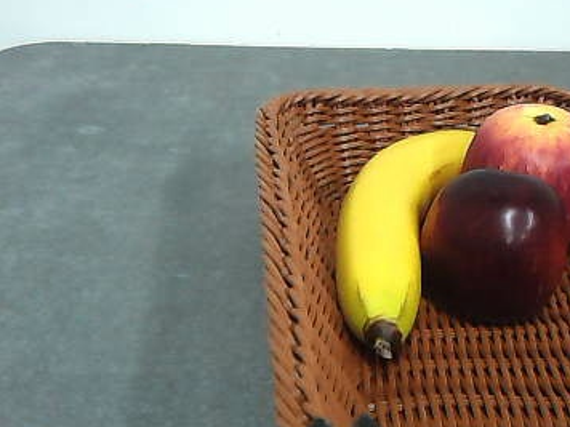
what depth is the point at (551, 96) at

The depth is 427 millimetres.

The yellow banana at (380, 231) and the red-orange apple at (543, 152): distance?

~87 millimetres

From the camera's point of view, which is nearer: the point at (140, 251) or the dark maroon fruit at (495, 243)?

The dark maroon fruit at (495, 243) is nearer.

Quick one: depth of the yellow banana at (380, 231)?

It's 316 millimetres away.

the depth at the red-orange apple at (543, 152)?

It's roughly 332 millimetres from the lens.

